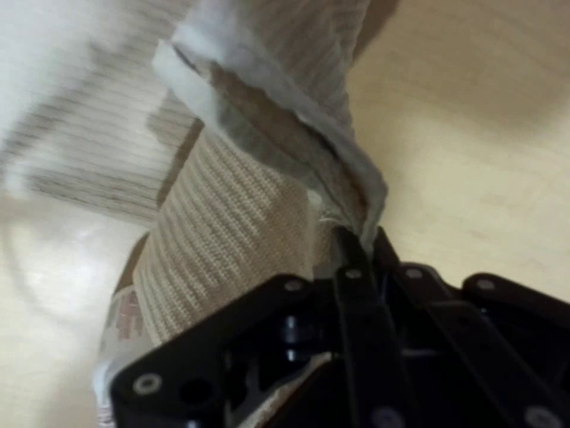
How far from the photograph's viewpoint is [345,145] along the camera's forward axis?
6.47 inches

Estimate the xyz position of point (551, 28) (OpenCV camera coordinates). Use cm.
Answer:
(16.8, -11.7, 27.6)

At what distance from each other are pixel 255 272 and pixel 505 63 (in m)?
0.220

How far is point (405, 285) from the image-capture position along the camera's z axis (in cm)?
12.3

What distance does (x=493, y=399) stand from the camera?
7.5 centimetres

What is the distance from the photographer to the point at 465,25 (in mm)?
263

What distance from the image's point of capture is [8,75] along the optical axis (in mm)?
213

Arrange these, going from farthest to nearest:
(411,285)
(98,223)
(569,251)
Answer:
(569,251), (98,223), (411,285)

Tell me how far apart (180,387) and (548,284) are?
39.0cm

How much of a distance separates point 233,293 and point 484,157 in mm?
220

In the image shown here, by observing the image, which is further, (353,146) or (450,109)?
(450,109)

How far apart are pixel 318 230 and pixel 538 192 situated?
24.3cm

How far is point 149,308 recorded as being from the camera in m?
0.180

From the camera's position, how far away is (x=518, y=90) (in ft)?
0.954

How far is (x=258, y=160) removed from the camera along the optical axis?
0.555ft

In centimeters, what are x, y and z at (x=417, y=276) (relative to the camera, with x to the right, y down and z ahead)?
(3.8, 1.8, 12.6)

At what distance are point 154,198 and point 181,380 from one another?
19.1 cm

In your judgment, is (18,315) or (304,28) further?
(18,315)

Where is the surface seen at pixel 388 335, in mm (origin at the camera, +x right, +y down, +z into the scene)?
(22, 26, 93)

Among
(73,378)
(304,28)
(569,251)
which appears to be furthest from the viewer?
(569,251)

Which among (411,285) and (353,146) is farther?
(353,146)

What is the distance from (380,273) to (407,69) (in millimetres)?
174

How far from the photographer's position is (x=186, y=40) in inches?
6.11
